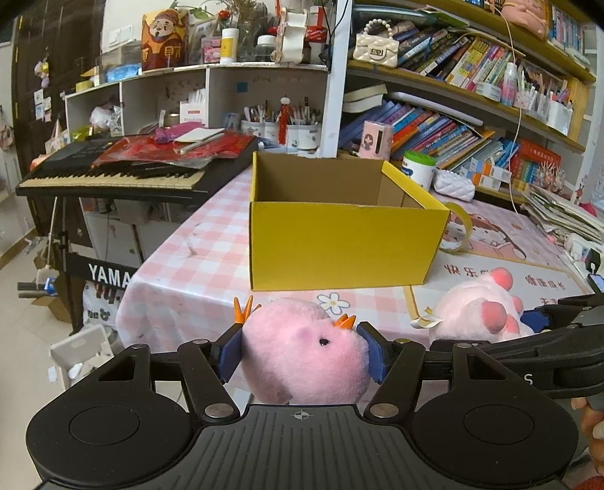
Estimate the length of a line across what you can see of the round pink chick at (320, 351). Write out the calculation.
Physical size ≈ 5.6 cm
Edge pixels: (243, 350), (368, 353)
Size in pixels = √((368 − 243)² + (353 − 350)²) = 125 px
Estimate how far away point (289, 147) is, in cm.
91.4
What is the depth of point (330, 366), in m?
0.111
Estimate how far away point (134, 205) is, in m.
1.003
